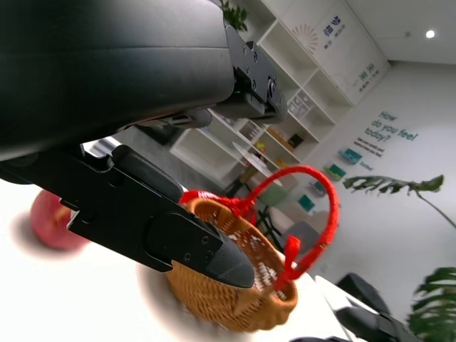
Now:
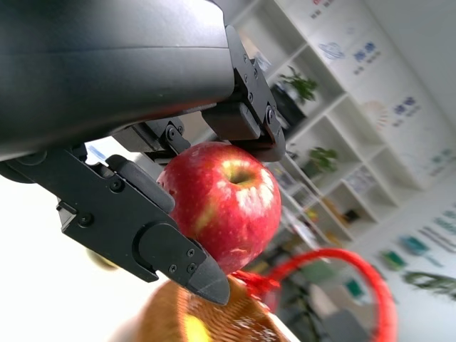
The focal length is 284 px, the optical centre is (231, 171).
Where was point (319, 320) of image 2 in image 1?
[280, 235]
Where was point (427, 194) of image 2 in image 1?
[357, 108]
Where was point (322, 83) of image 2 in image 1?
[252, 11]
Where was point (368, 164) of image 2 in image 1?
[304, 89]
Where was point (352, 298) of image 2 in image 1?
[305, 210]
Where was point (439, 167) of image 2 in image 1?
[366, 82]
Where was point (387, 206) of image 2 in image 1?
[326, 126]
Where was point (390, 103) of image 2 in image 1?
[319, 25]
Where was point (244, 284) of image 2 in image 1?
[228, 209]
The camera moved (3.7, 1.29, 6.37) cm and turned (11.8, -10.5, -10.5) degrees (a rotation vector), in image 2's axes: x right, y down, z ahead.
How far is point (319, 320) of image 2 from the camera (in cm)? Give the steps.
In image 1: (280, 235)
Lens distortion: small
Without the rotation = (280, 235) rotated by (-11.8, 10.5, 10.5) degrees = (322, 320)
Disparity in x = 322 - 319 = 3 px, too small to triangulate
Depth by eye ≈ 241.9 cm
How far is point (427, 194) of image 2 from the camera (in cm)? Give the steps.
In image 1: (357, 108)
Lens distortion: small
Without the rotation = (357, 108) rotated by (-11.8, 10.5, 10.5) degrees = (428, 195)
Disparity in x = 428 - 427 = 1 px, too small to triangulate
Depth by eye ≈ 338.5 cm
